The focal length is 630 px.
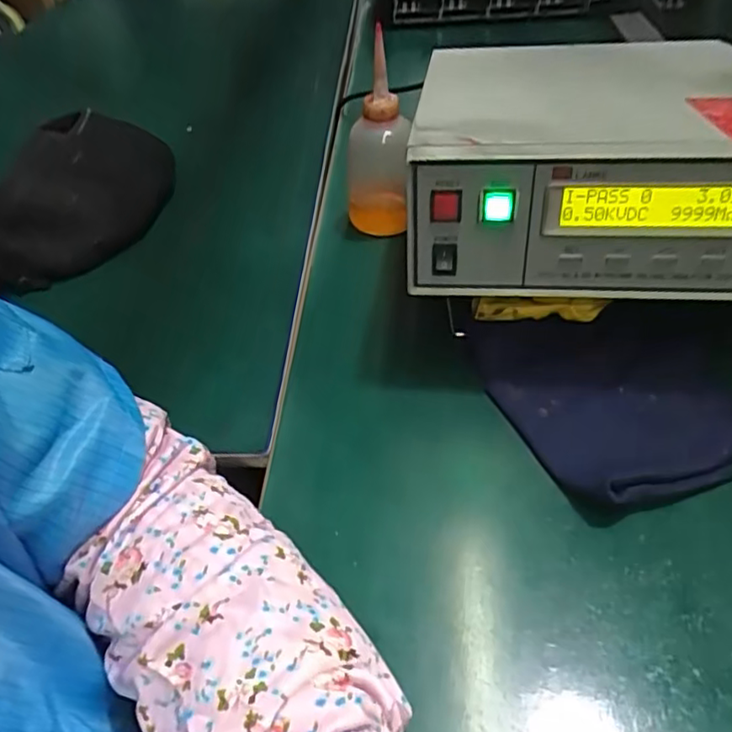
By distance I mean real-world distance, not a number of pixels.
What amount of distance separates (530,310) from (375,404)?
0.433 ft

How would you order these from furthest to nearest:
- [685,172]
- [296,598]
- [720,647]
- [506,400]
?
[506,400] → [685,172] → [720,647] → [296,598]

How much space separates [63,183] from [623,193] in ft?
1.627

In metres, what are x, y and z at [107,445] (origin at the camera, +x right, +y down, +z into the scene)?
(-0.122, 0.038, 0.296)

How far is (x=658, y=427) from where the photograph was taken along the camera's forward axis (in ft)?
1.270

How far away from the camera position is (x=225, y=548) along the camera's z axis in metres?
0.284

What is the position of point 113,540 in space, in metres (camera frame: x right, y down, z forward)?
(-0.119, 0.082, 0.295)

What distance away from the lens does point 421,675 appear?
1.000ft

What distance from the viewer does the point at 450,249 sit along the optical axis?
1.269 ft

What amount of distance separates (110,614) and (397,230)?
414mm

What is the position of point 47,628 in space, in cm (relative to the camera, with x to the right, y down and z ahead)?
(-13.9, 11.4, 27.3)

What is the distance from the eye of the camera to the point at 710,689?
0.948ft

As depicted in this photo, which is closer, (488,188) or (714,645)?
(714,645)

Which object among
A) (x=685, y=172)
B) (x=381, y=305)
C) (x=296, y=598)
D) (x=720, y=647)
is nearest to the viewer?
(x=296, y=598)

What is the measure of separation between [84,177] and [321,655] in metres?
0.537

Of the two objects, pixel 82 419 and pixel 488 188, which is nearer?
pixel 82 419

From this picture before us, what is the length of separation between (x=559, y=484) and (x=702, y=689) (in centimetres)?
11.9

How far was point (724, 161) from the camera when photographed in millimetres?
337

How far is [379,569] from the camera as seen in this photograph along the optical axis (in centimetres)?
34.0

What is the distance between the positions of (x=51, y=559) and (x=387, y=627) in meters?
0.166

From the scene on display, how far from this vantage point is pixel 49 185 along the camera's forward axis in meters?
0.581

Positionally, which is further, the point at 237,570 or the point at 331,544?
the point at 331,544

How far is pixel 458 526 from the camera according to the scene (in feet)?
1.161
